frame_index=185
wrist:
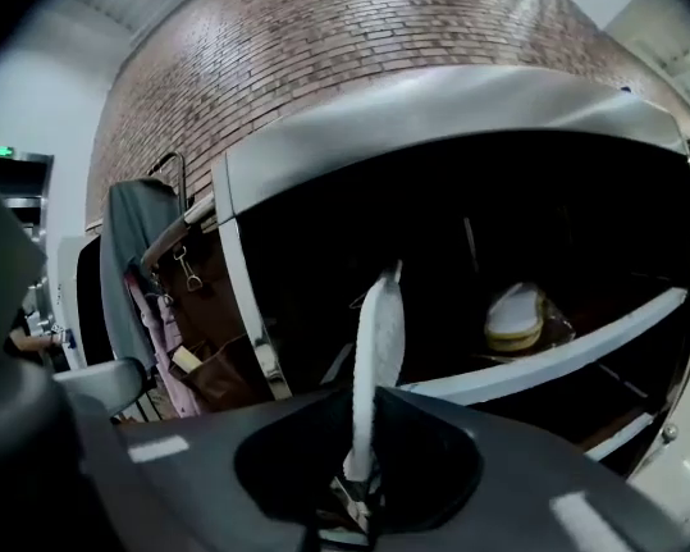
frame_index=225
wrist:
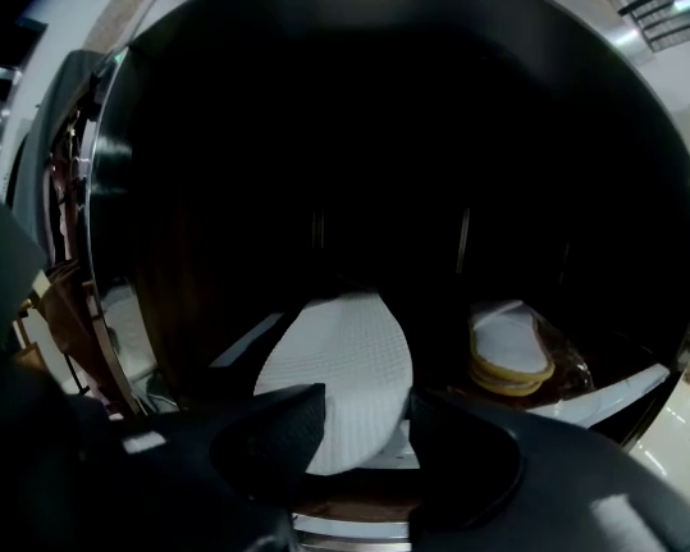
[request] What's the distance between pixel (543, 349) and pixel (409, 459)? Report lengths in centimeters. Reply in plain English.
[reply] The straight-line distance between pixel (543, 349) and pixel (409, 459) is 16.5 cm.
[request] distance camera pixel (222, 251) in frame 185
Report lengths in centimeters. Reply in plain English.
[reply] The estimated depth of pixel (222, 251) in frame 185 from the camera is 23.5 cm.
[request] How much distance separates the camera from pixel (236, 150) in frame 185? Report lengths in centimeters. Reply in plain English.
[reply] The distance from the camera to pixel (236, 150) in frame 185 comes out to 17.0 cm.
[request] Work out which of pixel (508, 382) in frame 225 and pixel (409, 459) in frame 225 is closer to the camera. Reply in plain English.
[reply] Looking at pixel (508, 382) in frame 225 and pixel (409, 459) in frame 225, the camera sits closer to pixel (409, 459) in frame 225.
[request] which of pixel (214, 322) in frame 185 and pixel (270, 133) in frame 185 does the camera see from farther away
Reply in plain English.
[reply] In terms of distance to the camera, between pixel (214, 322) in frame 185 and pixel (270, 133) in frame 185 the larger belongs to pixel (214, 322) in frame 185.
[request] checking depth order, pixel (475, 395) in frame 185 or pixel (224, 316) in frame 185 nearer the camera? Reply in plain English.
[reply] Looking at pixel (475, 395) in frame 185 and pixel (224, 316) in frame 185, the camera sits closer to pixel (475, 395) in frame 185.
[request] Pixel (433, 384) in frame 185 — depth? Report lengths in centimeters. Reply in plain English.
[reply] Measured from the camera, pixel (433, 384) in frame 185 is 18.0 cm away.
